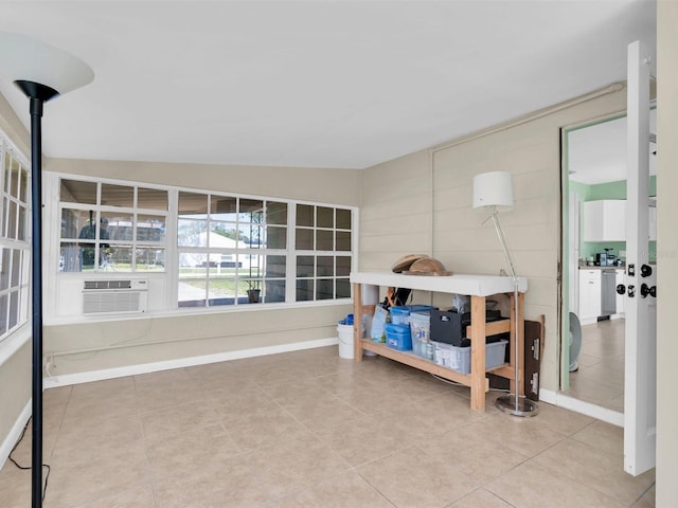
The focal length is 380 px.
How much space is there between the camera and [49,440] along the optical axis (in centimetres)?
242

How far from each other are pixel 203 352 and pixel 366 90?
10.6 ft

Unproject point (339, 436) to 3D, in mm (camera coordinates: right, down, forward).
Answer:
(4, 1214, 2506)

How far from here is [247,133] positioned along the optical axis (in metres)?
3.33

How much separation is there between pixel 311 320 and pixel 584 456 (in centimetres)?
326

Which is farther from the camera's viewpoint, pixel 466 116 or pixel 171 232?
pixel 171 232

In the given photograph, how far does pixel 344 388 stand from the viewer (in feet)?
11.2

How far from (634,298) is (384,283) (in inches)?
88.5

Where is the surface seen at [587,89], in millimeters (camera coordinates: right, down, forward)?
(1855, -1230, 2816)

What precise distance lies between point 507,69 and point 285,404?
9.54 ft

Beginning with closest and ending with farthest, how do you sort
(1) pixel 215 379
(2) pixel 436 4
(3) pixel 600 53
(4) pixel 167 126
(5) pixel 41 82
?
(5) pixel 41 82
(2) pixel 436 4
(3) pixel 600 53
(4) pixel 167 126
(1) pixel 215 379

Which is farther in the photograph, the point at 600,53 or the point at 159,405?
the point at 159,405

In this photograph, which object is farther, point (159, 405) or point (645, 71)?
point (159, 405)

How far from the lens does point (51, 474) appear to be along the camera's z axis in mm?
2061

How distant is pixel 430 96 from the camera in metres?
2.81

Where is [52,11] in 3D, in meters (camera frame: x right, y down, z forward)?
(-1.16, -0.99, 1.53)

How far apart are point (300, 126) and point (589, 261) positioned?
6.29 meters

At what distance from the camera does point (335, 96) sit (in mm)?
2686

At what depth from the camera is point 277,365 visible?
4.11m

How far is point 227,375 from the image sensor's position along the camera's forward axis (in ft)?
12.4

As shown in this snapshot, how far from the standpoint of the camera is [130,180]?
12.6ft

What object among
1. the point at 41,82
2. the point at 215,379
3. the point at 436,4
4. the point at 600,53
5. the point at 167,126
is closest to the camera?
the point at 41,82

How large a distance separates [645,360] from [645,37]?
175 cm
